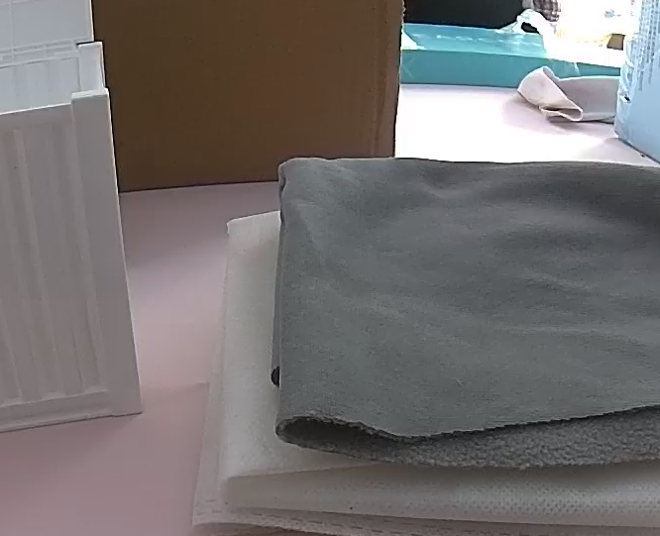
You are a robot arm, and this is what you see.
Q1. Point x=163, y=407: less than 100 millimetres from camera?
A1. No

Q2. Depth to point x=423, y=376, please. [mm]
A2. 154 millimetres or so.

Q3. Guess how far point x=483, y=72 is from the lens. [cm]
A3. Approximately 66.0 centimetres.

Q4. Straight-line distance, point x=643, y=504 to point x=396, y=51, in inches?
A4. I get 10.8 inches.

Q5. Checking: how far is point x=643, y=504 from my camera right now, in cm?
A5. It's about 14.6 centimetres away.

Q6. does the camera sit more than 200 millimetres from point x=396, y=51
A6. Yes

